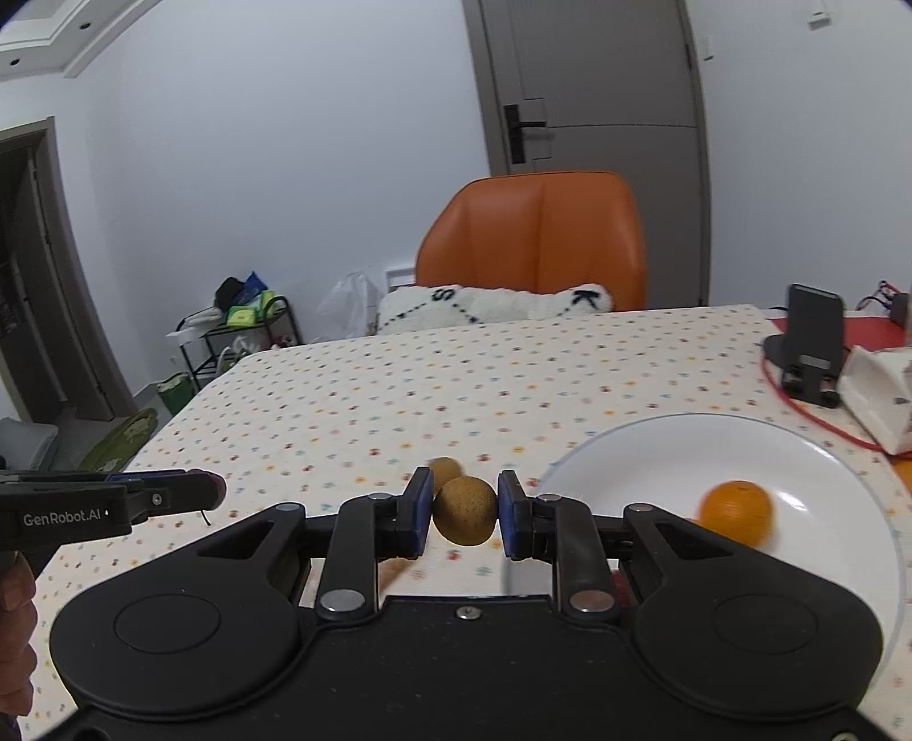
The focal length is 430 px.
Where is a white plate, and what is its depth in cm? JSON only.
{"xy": [656, 451], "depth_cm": 23.8}
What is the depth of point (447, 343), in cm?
49.2
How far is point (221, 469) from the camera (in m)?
0.33
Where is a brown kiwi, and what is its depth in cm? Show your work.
Location: (465, 511)
Opposite edges: (465, 475), (465, 546)
Size in the image = 546 - 475 = 71 px
True size ≈ 2.2 cm
Depth = focal length × true size / size in the image = 430 × 2.2 / 71 = 13.3 cm
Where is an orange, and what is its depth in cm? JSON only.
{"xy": [737, 512], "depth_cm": 17.0}
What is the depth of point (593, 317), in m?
0.50
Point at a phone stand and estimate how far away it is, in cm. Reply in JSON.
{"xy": [810, 348], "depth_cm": 29.2}
